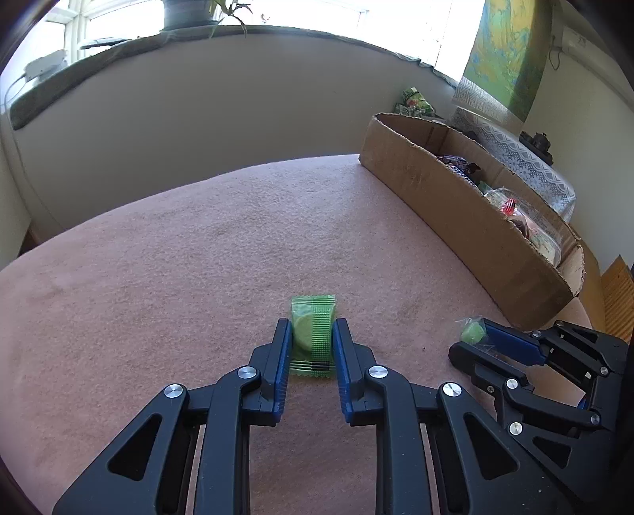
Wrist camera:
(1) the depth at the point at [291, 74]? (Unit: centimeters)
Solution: 48
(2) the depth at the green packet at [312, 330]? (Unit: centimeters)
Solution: 12
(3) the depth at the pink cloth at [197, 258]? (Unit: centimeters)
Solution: 15
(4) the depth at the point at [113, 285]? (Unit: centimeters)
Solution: 12
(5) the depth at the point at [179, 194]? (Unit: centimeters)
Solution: 19
